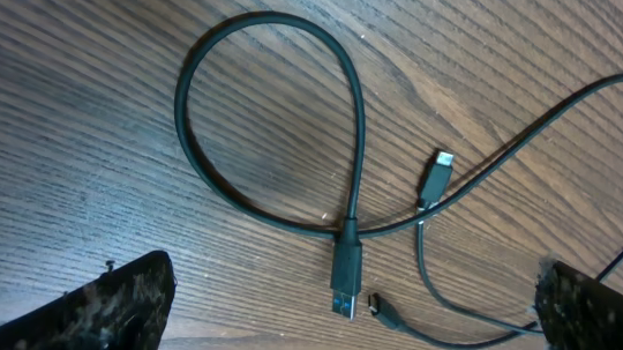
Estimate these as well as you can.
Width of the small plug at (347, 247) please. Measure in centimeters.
Approx. 1.5 centimeters
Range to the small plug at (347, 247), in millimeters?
Approx. 191 millimeters
